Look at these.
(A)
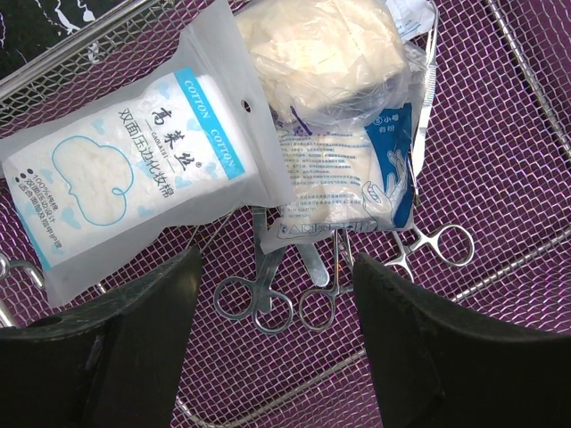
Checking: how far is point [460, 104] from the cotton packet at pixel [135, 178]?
20.0 centimetres.
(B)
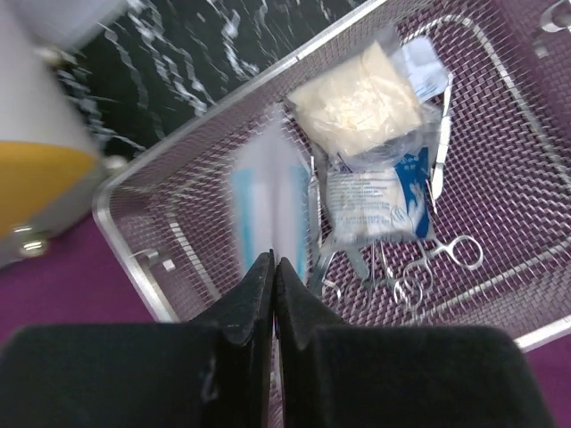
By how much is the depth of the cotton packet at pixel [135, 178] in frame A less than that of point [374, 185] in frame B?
8.9 centimetres.
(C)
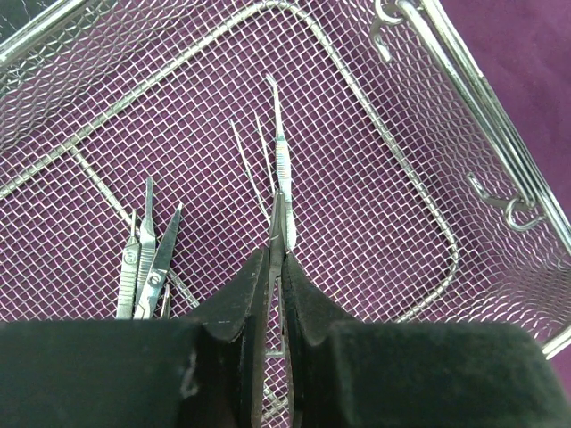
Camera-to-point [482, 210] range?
19.8 centimetres.
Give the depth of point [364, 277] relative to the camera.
22.4 centimetres.
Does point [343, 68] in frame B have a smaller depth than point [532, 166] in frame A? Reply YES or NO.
NO.
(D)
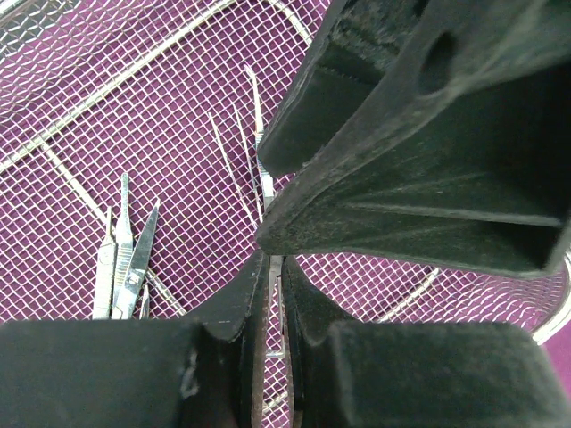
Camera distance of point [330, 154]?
7.8 centimetres.
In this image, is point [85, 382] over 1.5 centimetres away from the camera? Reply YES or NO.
YES.
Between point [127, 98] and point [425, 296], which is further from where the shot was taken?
Point [425, 296].
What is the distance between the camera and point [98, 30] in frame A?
15.5 centimetres.
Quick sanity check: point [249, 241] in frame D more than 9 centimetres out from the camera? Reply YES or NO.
YES.
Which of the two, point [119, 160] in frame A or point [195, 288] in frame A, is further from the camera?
Point [119, 160] in frame A.
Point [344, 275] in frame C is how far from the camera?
22.2 centimetres.
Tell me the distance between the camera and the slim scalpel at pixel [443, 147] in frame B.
27.5 centimetres.
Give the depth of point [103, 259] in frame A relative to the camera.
19.6 centimetres.
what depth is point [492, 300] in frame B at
29.3 centimetres.
